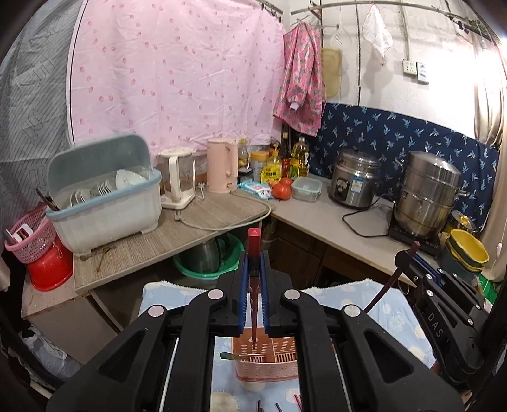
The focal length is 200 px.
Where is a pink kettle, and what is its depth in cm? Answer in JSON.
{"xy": [222, 165], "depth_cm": 84.5}
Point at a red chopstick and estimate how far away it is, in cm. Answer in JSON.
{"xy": [254, 236], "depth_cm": 10.9}
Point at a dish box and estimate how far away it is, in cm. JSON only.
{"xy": [105, 203], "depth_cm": 42.3}
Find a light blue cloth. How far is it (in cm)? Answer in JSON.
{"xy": [396, 314], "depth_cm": 35.8}
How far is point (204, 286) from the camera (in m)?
0.762
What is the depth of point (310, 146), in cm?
128.6
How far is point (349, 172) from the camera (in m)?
0.822
